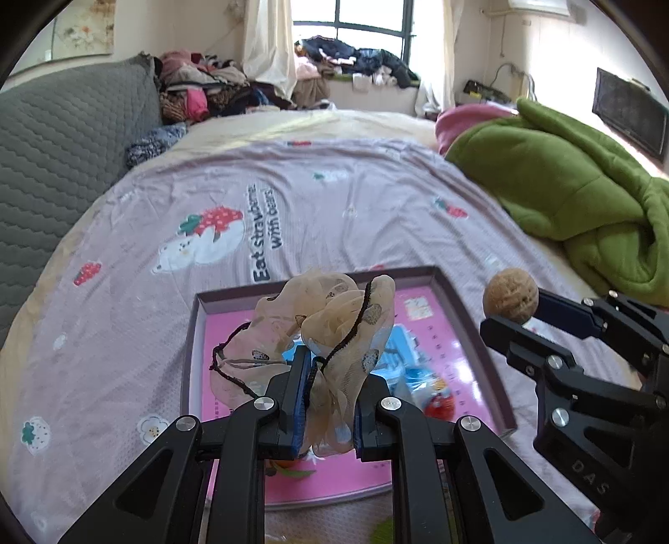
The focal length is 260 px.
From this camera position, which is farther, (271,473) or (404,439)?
(271,473)

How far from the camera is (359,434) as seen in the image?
0.072 metres

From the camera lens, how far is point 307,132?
33.34 inches

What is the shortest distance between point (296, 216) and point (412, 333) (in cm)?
26.5

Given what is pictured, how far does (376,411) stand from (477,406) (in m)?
0.210

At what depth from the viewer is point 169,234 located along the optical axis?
37.8 cm

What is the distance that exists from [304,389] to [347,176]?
512 mm

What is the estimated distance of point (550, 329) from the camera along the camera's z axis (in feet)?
0.893

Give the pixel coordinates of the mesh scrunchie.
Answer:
[323, 318]

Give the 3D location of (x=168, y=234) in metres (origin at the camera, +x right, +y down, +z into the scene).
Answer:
(-0.280, -0.090, 0.378)

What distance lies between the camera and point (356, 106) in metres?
2.131

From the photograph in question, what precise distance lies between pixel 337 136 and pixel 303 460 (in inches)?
36.05

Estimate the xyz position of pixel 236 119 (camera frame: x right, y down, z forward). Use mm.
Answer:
(-481, -859, 1063)

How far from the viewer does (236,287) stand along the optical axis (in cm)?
28.0

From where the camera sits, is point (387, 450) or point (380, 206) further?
point (380, 206)

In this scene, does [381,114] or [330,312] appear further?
[381,114]

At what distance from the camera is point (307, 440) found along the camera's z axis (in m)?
0.096

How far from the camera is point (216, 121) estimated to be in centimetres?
108.4
